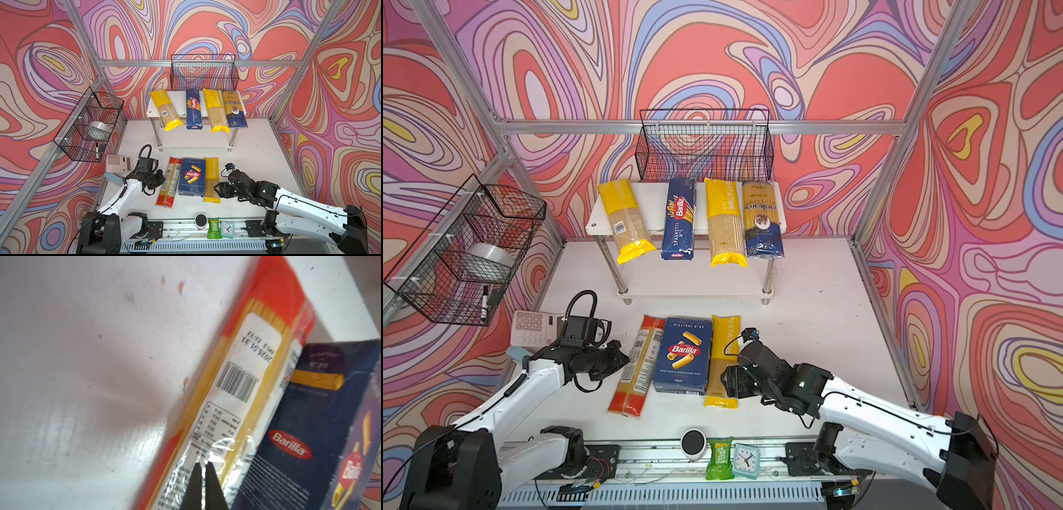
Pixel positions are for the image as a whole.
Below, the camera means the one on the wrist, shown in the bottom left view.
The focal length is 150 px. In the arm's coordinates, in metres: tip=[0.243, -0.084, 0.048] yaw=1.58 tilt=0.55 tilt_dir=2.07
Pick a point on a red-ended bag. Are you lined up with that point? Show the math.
Red-ended bag: pixel (241, 372)
Going straight down, the gripper lands at: (188, 456)
Offset right in the picture: about 0.042 m
Offset up in the picture: about 0.056 m
Picture right, in the arm's axes = (cos(yaw), sin(yaw)) = (cos(1.58), sin(1.58)) = (-0.009, 1.000)
Picture up, in the arm's axes = (-sin(yaw), cos(yaw)) = (-1.000, -0.009)
Move = offset right * picture right + offset up * picture up = 0.042 * (-0.009, 1.000) + 0.056 * (-1.000, -0.009) = (-0.056, 0.041) m
Goal = tip + move = (0.243, -0.084) + (-0.056, 0.041) = (0.187, -0.043) m
Distance to move = sqrt((-0.056)^2 + 0.041^2) = 0.069 m
Lined up (within 0.02 m)? 0.069 >= 0.02, so no
